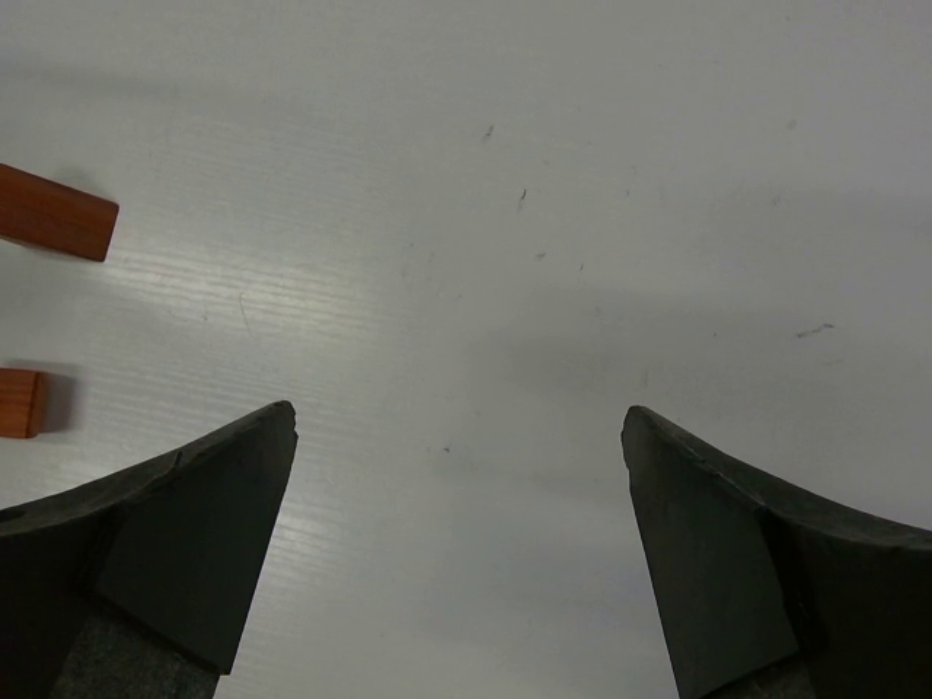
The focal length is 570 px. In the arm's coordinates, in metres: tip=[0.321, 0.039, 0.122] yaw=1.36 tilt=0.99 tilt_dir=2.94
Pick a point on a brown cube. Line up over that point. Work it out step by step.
Brown cube: pixel (24, 386)
Going straight down, the gripper lands at: (472, 415)
Offset right in the picture ~ -0.195 m
Offset up in the picture ~ 0.012 m
Picture right, in the arm's axes = (cos(yaw), sin(yaw)) = (cos(1.36), sin(1.36)) = (0.209, 0.978)
Picture up, in the arm's axes = (-sin(yaw), cos(yaw)) = (-0.978, 0.209)
Move = offset right * picture right + offset up * picture up = -0.195 * (0.209, 0.978) + 0.012 * (-0.978, 0.209) = (-0.052, -0.188) m
Goal = tip + move = (0.321, 0.039) + (-0.052, -0.188) = (0.269, -0.149) m
Distance to move = sqrt((-0.052)**2 + (-0.188)**2) = 0.195 m
Lined up before moving (within 0.02 m)? 0.195 >= 0.02, so no
